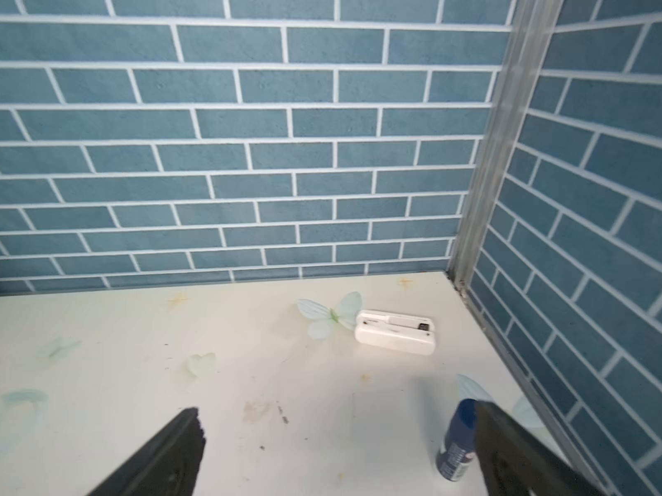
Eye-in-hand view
Distance from camera: which is greater, the spot at [250, 292] or the small dark blue cylinder located at [456, 442]?

spot at [250, 292]

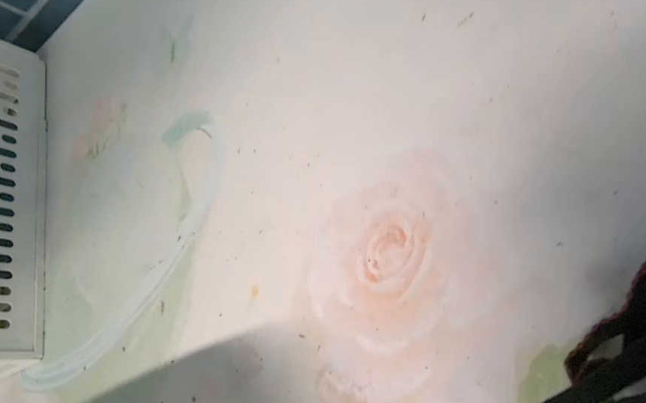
Distance from camera: which is greater, the spot at [631, 280] or the spot at [515, 36]?

spot at [515, 36]

